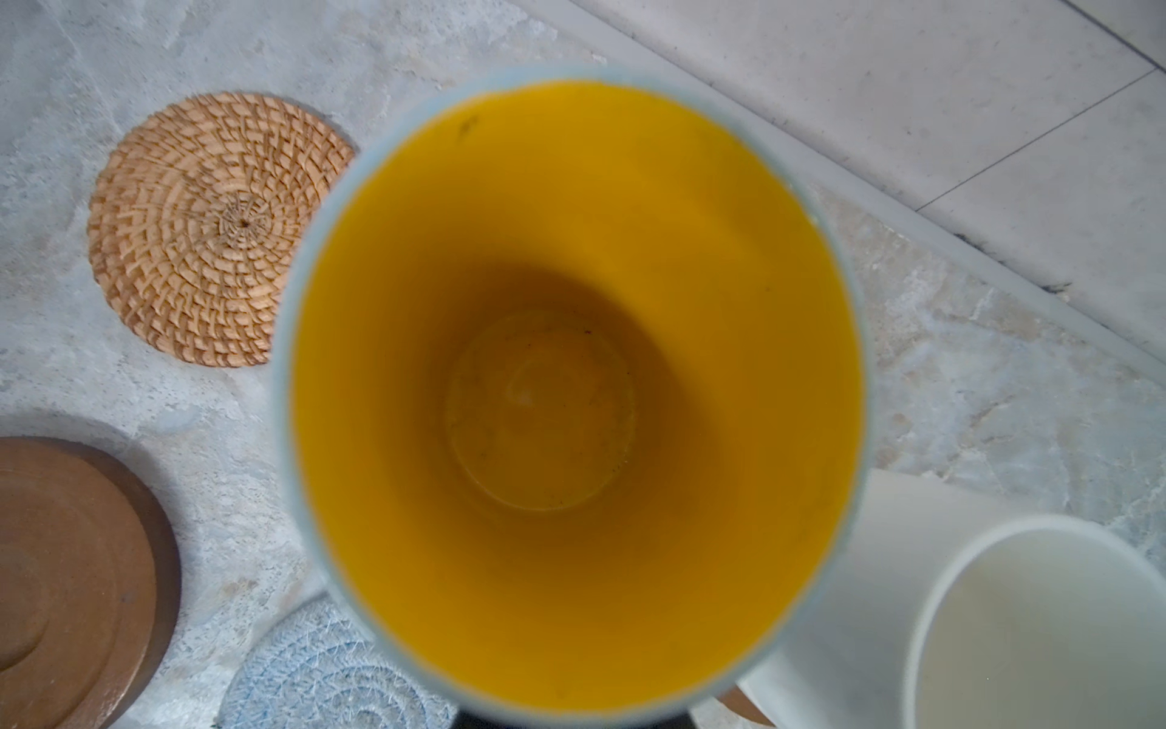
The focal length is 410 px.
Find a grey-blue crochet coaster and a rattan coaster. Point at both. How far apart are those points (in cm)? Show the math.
Grey-blue crochet coaster: pixel (313, 679), depth ≈ 15.4 cm
Rattan coaster: pixel (216, 180), depth ≈ 16.7 cm
Difference in the image plane ≈ 18.7 cm
Depth difference = 16.7 - 15.4 = 1.3 cm
Straight-line distance = √(difference in the image plane² + depth difference²) = √(18.7² + 1.3²) = 18.7 cm
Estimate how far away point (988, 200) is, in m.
0.218
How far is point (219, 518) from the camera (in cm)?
16.0
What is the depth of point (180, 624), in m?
0.155
